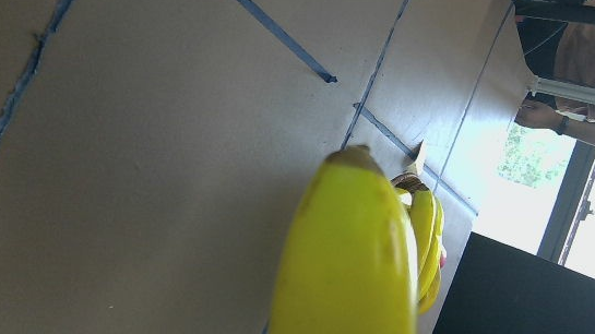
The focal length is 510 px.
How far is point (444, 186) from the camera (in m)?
1.037
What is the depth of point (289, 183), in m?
0.576
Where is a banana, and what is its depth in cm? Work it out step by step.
Position in the image: (342, 326)
Edges: (277, 274), (416, 278)
Size in pixels = sqrt((416 - 277)^2 + (278 - 274)^2) = 139 px
Real size: about 3.3 cm
Depth = focal length * real size / size in pixels = 510 * 3.3 / 139 = 12.1 cm
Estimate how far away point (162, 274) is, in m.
0.452
